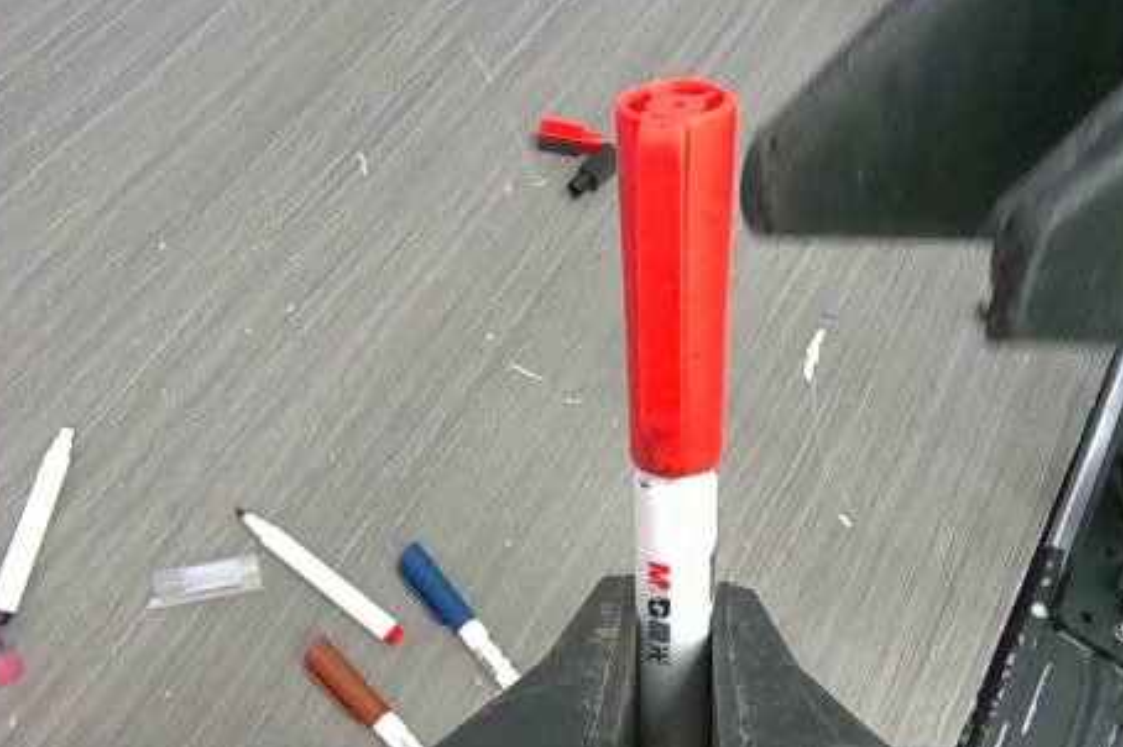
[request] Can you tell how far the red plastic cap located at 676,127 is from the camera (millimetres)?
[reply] 94 millimetres
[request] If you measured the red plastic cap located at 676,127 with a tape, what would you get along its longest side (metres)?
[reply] 0.042 metres
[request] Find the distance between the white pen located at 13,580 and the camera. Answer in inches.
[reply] 14.7 inches
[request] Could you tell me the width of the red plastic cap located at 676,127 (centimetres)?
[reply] 1.1 centimetres
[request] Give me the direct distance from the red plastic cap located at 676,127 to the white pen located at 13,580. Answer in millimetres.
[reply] 387 millimetres
